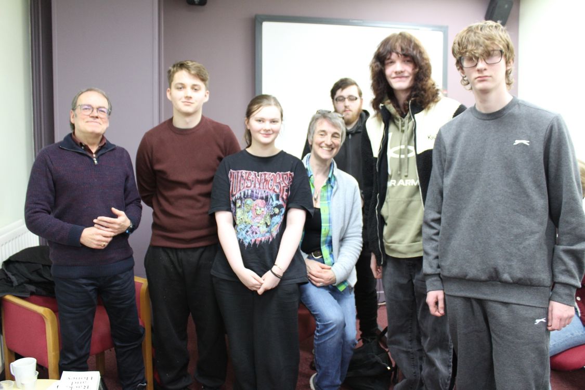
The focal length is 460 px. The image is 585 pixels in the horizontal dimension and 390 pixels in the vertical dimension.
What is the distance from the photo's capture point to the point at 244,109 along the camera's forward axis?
3.68 metres

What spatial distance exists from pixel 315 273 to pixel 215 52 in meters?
2.21

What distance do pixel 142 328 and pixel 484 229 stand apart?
5.24ft

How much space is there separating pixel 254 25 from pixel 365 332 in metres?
2.42

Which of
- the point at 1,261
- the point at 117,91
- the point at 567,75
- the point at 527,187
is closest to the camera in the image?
the point at 527,187

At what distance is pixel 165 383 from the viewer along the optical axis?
2.15 metres

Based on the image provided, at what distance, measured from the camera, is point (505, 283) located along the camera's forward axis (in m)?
1.41

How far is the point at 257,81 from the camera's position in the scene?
3600mm

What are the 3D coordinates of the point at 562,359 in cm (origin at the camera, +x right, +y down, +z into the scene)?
(123, 75, 210)

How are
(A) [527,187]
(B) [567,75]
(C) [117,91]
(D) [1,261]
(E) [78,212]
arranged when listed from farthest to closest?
1. (B) [567,75]
2. (C) [117,91]
3. (D) [1,261]
4. (E) [78,212]
5. (A) [527,187]

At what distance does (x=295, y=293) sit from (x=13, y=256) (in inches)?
55.2

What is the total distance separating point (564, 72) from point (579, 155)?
65cm

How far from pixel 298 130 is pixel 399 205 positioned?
199 centimetres

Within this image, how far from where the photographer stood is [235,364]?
1.95 metres

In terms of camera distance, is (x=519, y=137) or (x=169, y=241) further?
(x=169, y=241)

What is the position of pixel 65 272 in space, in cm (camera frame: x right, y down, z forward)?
(-95, 32, 191)

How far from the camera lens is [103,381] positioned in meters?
2.03

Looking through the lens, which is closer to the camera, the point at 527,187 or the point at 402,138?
the point at 527,187

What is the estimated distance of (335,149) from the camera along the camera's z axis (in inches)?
85.8

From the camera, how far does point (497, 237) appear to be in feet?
4.64

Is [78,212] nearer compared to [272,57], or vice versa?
[78,212]

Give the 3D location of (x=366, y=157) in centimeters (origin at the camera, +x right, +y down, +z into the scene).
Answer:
(34, -17, 212)

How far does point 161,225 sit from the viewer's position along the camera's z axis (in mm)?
2051
